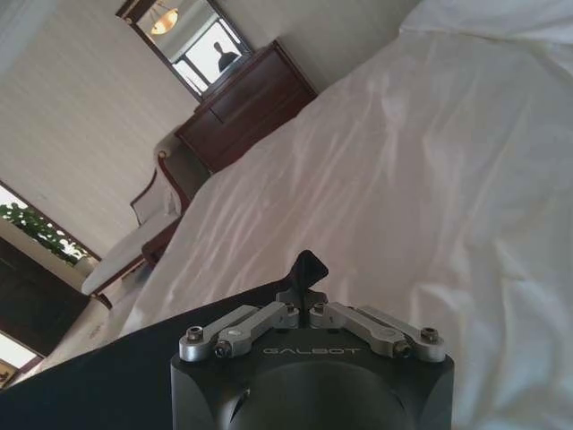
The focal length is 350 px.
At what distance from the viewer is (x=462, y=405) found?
0.941 feet

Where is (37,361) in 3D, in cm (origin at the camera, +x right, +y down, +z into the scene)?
(-275.9, 161.3, 389.4)

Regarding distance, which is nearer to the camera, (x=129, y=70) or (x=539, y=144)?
(x=539, y=144)

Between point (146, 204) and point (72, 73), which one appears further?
point (146, 204)

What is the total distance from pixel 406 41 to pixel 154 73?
8.953 ft

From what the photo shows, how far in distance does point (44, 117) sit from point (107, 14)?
1.23m

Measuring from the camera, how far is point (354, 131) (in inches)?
33.93

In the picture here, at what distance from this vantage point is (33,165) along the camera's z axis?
3674 mm

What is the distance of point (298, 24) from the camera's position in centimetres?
300.6

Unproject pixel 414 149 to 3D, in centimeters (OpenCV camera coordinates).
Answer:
(22.9, -11.9, 60.3)

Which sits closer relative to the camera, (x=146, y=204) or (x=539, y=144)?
(x=539, y=144)

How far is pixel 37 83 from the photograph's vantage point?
10.737 ft

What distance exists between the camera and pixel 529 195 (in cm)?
37.9

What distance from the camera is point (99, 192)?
12.527 ft

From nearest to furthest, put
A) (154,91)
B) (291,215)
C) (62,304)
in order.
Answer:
(291,215) < (154,91) < (62,304)

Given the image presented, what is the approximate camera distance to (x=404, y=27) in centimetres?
128.0

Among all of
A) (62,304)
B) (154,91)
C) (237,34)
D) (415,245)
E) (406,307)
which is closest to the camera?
(406,307)

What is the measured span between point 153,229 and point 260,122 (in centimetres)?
138.1

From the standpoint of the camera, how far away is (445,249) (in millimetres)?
417

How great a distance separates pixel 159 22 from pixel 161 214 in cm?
170.9

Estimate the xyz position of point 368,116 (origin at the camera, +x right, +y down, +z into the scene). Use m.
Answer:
(0.212, -0.250, 0.863)

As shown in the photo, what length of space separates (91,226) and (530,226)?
4415mm

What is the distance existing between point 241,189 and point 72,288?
4.55 m
